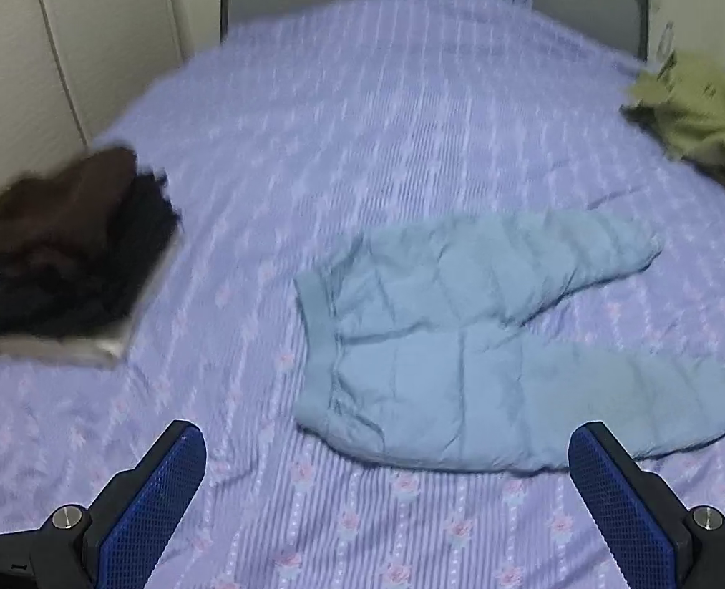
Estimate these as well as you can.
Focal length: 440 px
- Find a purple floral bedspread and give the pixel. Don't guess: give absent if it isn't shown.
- (x=392, y=99)
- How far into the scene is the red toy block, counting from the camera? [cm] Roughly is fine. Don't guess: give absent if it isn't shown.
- absent
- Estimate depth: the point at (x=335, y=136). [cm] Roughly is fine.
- About 79cm from the camera.
